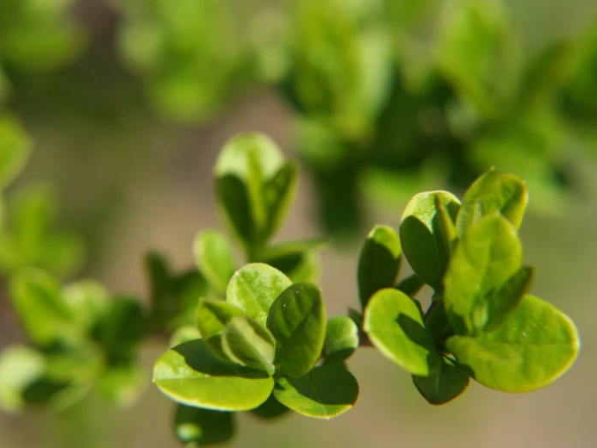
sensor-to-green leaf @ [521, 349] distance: 0.132 m
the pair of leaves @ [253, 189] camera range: 0.159 m
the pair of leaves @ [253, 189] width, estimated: 0.013 m
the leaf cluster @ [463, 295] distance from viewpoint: 0.128 m
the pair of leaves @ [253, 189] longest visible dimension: 0.020 m
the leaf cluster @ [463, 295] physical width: 0.029 m
